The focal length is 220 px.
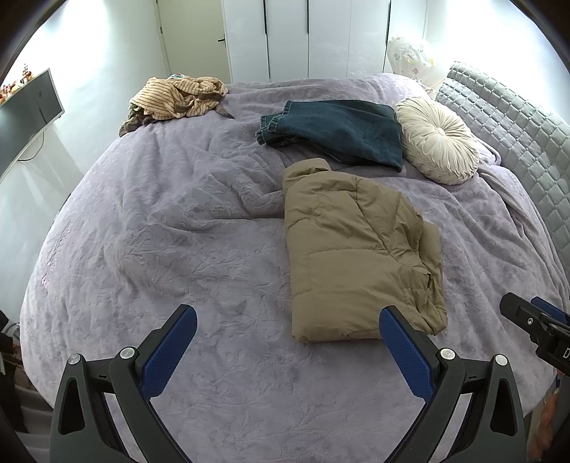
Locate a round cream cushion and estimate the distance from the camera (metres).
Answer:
(436, 140), 0.514 metres

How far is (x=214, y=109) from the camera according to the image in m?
0.92

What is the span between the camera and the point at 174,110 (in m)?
0.84

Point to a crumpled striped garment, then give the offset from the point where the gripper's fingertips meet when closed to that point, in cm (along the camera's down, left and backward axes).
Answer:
[178, 96], offset (-76.5, 53.8, -68.9)

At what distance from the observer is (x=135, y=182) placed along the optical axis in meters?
0.52

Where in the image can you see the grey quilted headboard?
(516,142)

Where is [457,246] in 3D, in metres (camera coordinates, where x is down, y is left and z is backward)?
(0.010, -0.436, -0.436)

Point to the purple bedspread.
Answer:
(178, 249)

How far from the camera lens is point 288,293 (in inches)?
15.59

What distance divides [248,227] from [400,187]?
1.444ft

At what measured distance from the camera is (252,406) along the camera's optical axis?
0.27 metres

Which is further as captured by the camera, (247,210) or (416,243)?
(247,210)

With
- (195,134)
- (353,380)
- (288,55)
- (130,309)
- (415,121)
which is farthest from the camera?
(288,55)

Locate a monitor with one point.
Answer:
[25,103]

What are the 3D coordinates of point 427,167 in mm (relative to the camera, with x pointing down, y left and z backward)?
(-232, -438, -550)

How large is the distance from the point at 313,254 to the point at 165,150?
0.73 meters

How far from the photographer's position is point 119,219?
0.47m

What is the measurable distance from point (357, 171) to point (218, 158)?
41.3 cm

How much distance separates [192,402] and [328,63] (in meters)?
2.41

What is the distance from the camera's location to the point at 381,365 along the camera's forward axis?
0.31 m

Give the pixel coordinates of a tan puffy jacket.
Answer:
(356, 249)

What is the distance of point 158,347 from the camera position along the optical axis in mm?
75

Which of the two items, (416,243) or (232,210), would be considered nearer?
(416,243)
